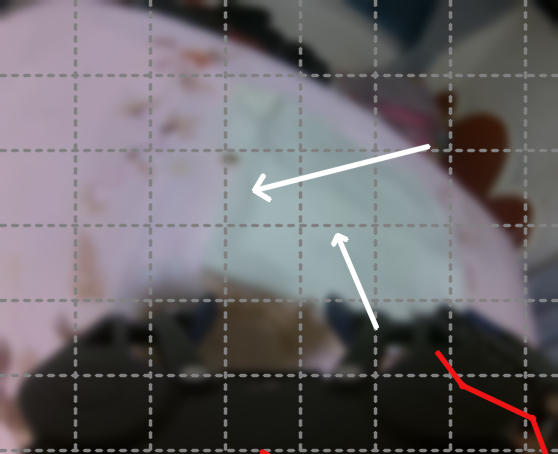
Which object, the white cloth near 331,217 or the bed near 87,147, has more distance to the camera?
The white cloth.
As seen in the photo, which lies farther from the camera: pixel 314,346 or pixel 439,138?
Pixel 439,138.
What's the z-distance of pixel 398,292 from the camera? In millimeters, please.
269 millimeters.
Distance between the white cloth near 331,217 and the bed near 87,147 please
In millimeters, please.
250 millimeters.
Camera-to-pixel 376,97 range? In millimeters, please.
1237 millimeters.
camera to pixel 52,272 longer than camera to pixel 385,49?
No.
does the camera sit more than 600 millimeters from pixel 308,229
No.
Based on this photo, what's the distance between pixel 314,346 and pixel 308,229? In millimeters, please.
108 millimeters.
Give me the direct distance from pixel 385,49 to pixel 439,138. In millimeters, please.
830 millimeters.
